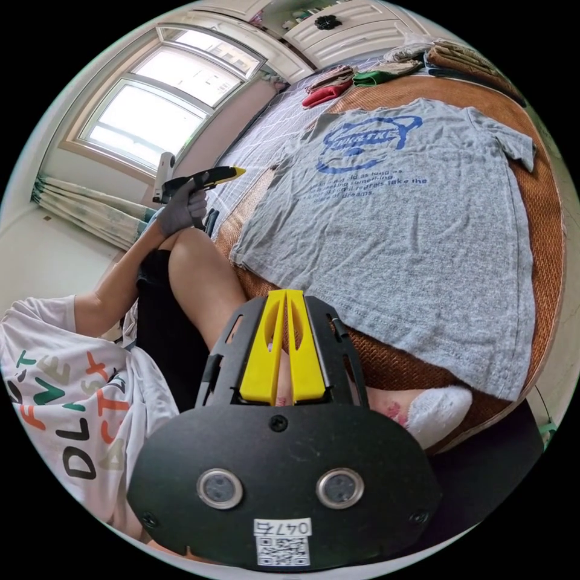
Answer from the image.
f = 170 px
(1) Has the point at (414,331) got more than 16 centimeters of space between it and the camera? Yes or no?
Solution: No
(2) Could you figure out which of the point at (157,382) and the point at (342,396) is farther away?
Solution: point at (157,382)
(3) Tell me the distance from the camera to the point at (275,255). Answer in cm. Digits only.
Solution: 27.2
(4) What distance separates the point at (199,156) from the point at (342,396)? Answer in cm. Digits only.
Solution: 231.8
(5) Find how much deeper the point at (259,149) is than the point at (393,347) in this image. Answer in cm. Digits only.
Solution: 51.6
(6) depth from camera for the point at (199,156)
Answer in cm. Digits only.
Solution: 135.5
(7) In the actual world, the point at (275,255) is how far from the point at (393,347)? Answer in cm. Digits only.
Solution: 21.5
